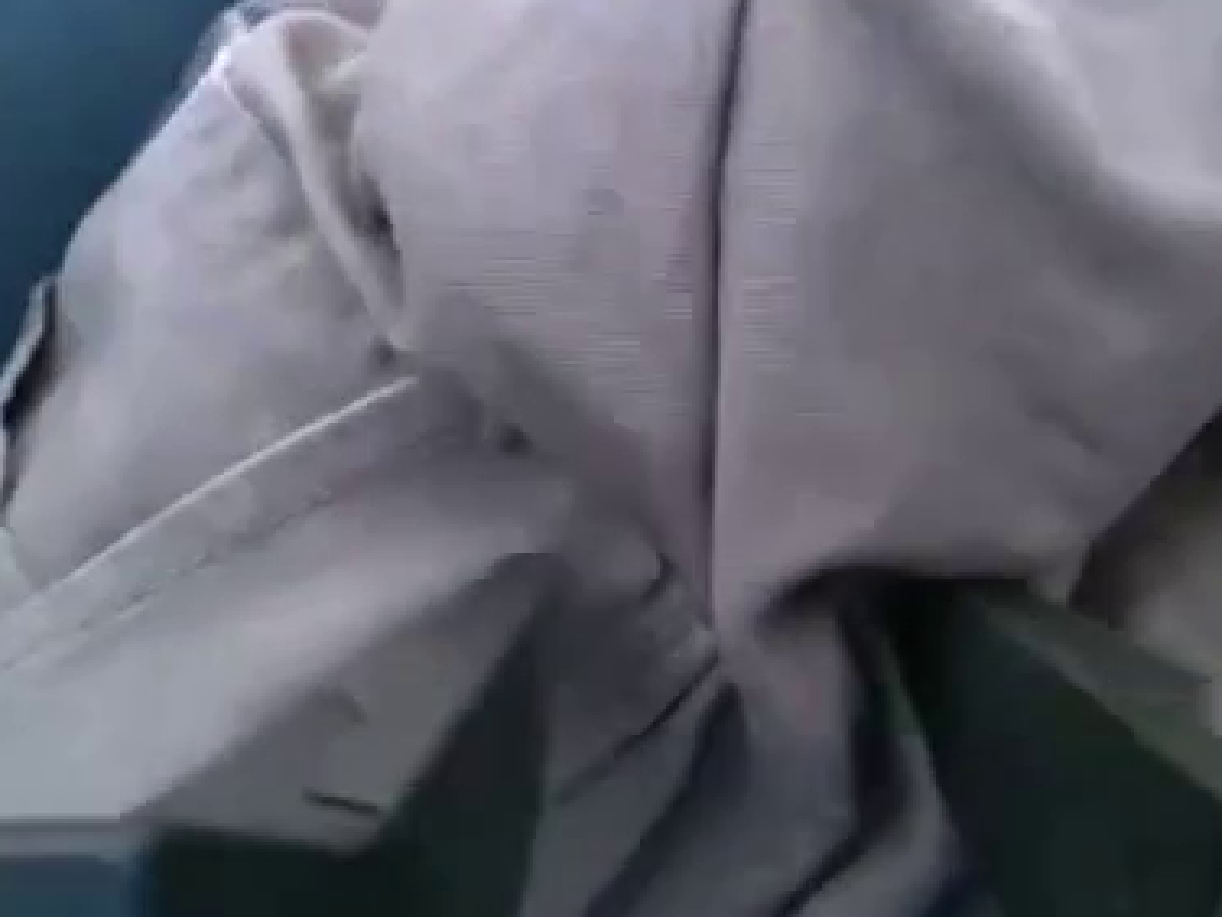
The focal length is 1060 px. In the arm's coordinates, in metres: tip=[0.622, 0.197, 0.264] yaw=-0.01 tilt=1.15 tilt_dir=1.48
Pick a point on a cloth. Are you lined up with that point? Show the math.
Cloth: at (804, 219)
Spot straight below the gripper: (737, 617)
Offset right in the image ≈ -0.002 m
Offset up in the image ≈ 0.015 m
Image right, in the arm's axes = (cos(yaw), sin(yaw)) = (cos(-0.01), sin(-0.01)) = (1.000, -0.010)
Image up, in the arm's axes = (-sin(yaw), cos(yaw)) = (0.010, 1.000)
Move = offset right · image right + offset up · image up = -0.002 · (1.000, -0.010) + 0.015 · (0.010, 1.000) = (-0.002, 0.015) m
New position = tip + move = (0.622, 0.197) + (-0.002, 0.015) = (0.620, 0.212) m
Distance to move = √((-0.002)² + 0.015²) = 0.015 m
Lined up (within 0.02 m)? 0.015 < 0.02, so yes
